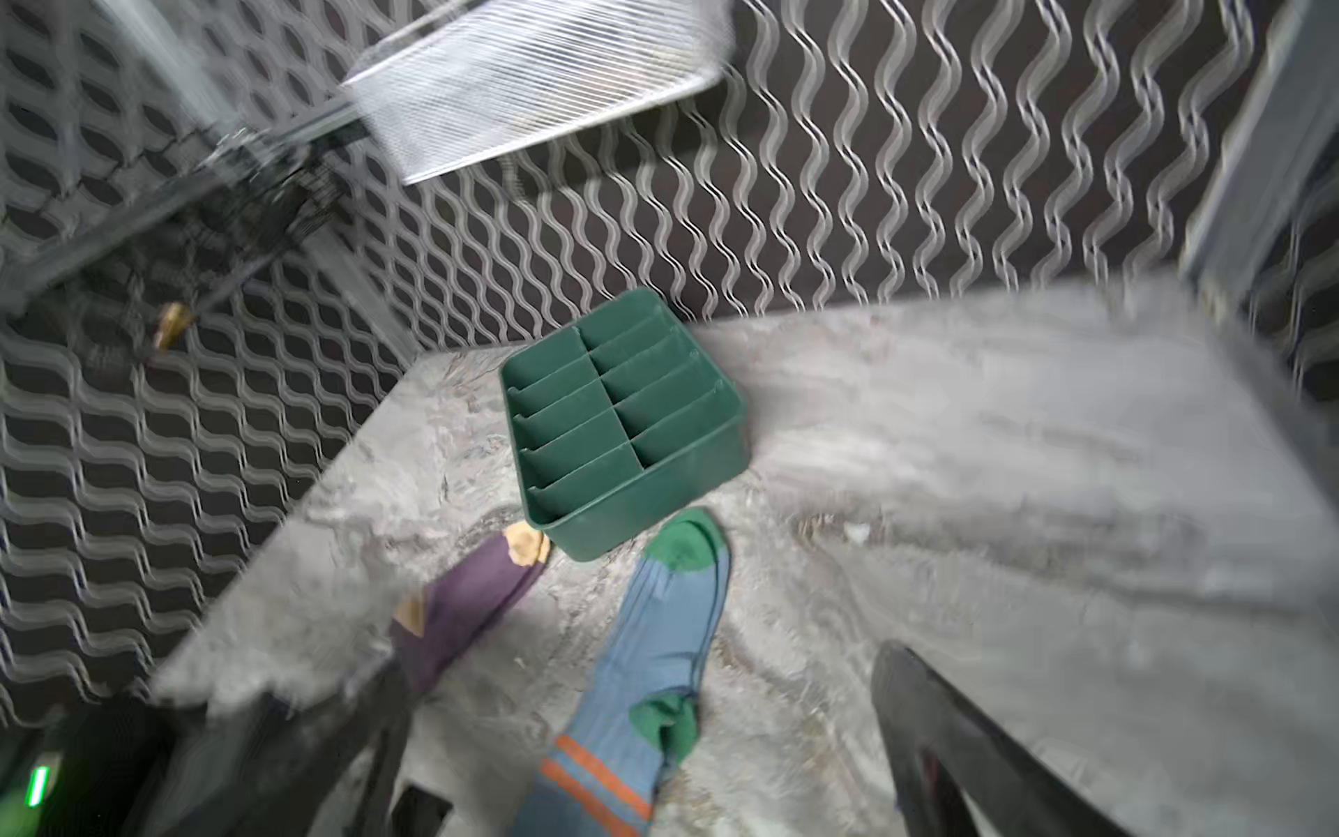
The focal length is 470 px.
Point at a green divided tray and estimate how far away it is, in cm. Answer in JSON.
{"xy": [625, 411], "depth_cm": 52.9}
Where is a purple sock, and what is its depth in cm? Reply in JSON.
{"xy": [467, 600], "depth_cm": 49.1}
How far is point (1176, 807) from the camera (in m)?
0.253
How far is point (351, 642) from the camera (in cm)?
52.2
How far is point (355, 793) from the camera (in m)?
0.081
